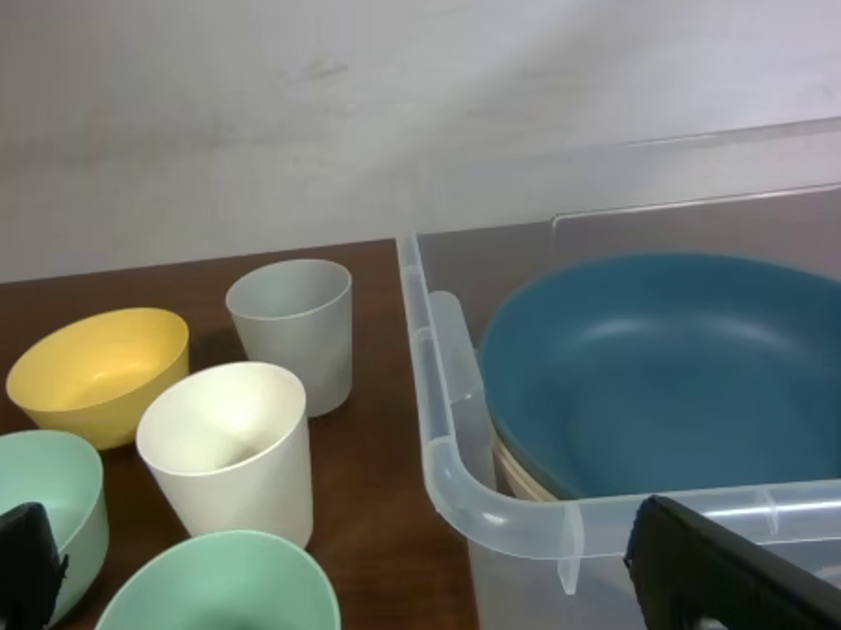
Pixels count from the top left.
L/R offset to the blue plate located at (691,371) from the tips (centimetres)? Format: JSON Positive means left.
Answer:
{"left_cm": -18.8}
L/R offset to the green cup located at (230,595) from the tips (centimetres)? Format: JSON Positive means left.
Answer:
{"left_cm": 4.3}
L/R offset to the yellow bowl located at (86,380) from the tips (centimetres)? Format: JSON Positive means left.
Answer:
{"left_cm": 19.7}
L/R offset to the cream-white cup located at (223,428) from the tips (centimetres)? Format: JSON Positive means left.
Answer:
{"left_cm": 6.5}
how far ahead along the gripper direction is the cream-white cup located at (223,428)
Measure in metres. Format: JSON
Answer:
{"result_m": 0.183}
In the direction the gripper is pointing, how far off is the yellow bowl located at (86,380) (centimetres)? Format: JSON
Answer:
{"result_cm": 30.9}
